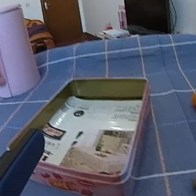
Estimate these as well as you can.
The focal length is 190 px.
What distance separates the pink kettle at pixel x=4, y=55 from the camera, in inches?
Roughly 16.0 inches from the viewpoint.
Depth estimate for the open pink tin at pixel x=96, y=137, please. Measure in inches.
I'd say 11.0 inches.
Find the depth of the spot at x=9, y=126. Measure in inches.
The spot at x=9, y=126 sits about 13.0 inches away.
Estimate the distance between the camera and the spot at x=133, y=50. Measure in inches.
About 18.9 inches from the camera.
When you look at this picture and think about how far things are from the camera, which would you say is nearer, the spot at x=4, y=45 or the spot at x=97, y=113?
The closer one is the spot at x=97, y=113.
